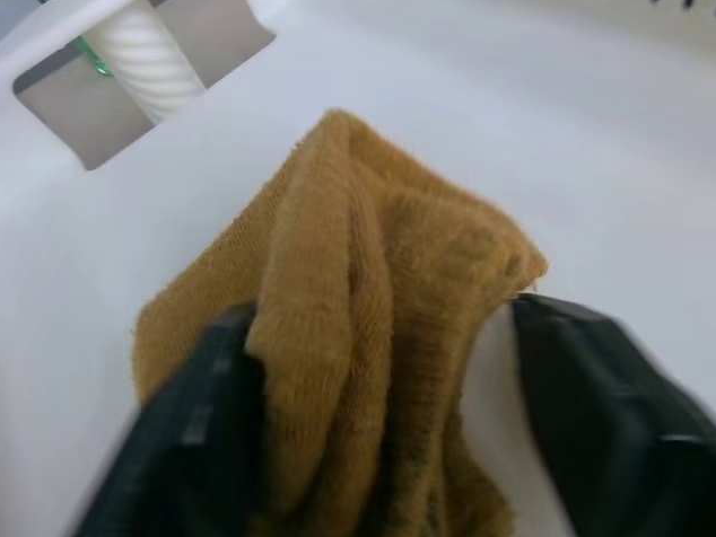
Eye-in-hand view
the mustard sock at column 358, row 326 camera depth:
7 cm.
range to point column 340, row 336:
7 cm.
nearer item, point column 604, row 397 vs point column 384, row 175:
Point column 604, row 397.
range to point column 503, row 282:
9 cm.
point column 273, row 419 depth value:
7 cm.
point column 396, row 501 camera range:
7 cm.
